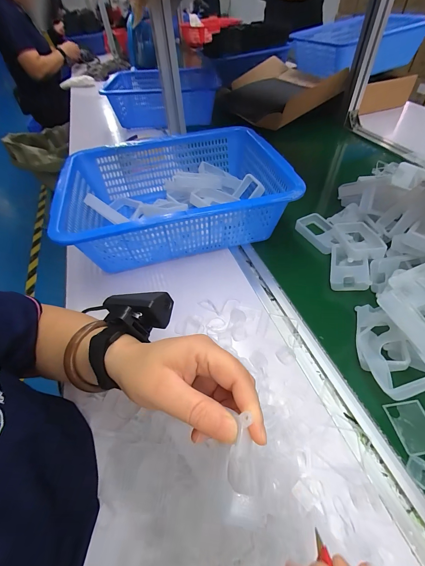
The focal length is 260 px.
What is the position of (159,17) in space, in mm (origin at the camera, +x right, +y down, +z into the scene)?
(-107, -533, 526)

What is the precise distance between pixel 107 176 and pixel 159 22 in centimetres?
32.7

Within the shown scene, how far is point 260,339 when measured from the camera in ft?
1.190

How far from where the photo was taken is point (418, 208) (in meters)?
0.427

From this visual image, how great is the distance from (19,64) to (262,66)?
1.887m

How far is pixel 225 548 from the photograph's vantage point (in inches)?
8.26

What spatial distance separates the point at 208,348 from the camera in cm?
18.1

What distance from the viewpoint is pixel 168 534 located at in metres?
0.220

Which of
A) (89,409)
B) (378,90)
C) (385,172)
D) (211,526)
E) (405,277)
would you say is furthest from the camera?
(378,90)

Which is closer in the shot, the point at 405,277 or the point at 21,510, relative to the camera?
the point at 21,510

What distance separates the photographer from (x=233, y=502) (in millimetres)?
229

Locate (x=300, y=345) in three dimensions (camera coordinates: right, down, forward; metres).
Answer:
(0.122, 0.086, 0.356)

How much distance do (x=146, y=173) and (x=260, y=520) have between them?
2.028 feet

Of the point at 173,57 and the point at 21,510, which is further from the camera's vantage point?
the point at 173,57

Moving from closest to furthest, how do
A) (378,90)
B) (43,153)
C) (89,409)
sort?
(89,409), (378,90), (43,153)

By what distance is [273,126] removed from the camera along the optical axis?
2.779 ft

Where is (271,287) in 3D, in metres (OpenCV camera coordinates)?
(0.098, 0.007, 0.433)

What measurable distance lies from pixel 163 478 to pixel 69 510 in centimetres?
8.0

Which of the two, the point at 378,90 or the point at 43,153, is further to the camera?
the point at 43,153

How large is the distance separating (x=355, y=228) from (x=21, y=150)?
6.096 feet

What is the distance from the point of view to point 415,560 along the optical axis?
0.220 metres

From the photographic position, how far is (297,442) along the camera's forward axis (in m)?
0.274

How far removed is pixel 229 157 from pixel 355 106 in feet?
1.713
